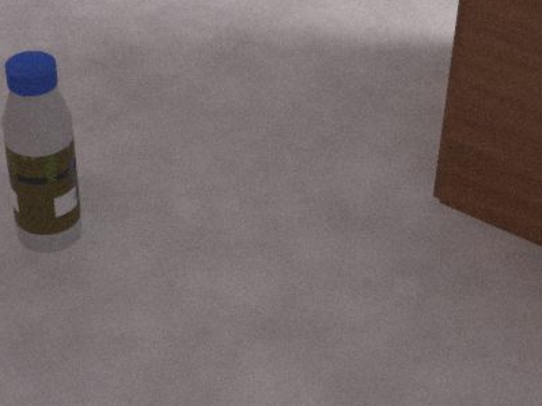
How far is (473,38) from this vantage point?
756 millimetres

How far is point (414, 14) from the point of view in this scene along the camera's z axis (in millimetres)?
1038

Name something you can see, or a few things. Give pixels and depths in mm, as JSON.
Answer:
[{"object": "bottle", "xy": [41, 155], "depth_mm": 746}]

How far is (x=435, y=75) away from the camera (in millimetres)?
966

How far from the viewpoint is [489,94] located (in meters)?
0.77

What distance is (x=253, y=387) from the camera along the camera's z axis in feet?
2.33

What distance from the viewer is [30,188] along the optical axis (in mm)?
762

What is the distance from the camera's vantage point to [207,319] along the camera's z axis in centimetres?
75.2
